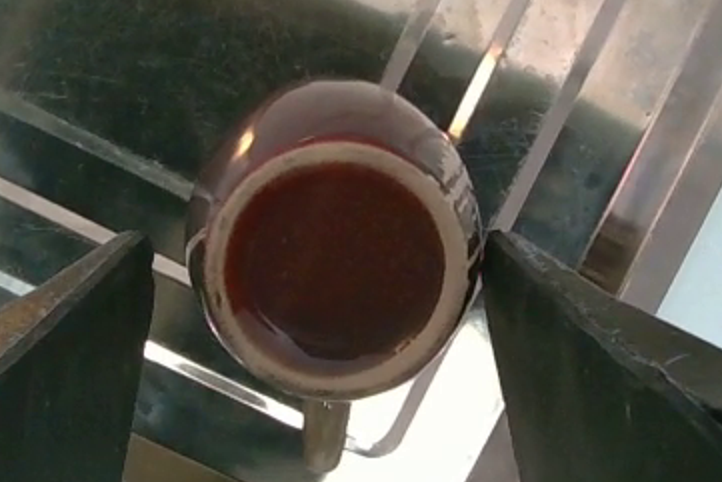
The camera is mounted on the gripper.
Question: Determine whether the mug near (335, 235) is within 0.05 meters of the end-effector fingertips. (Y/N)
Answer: Y

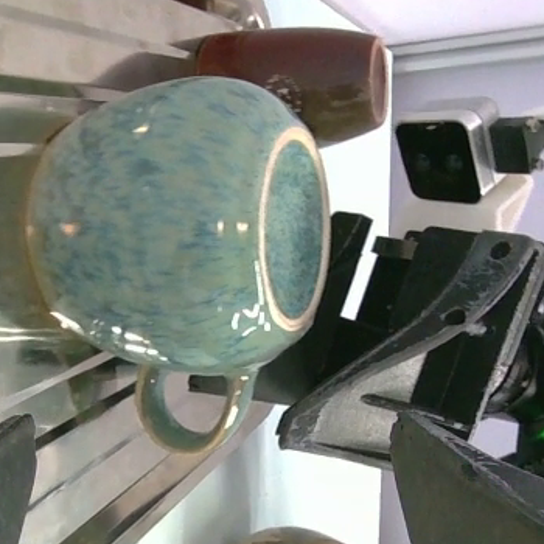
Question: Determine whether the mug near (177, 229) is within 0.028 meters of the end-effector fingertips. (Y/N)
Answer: N

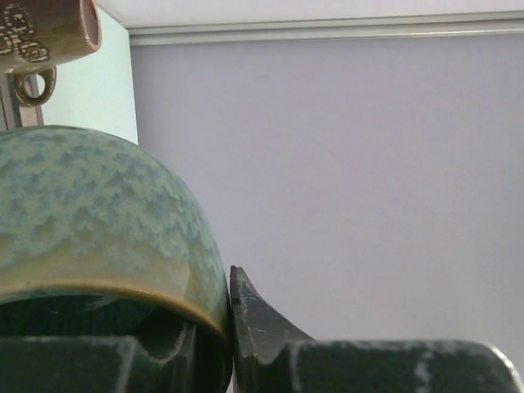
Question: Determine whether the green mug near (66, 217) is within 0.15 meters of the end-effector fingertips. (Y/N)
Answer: Y

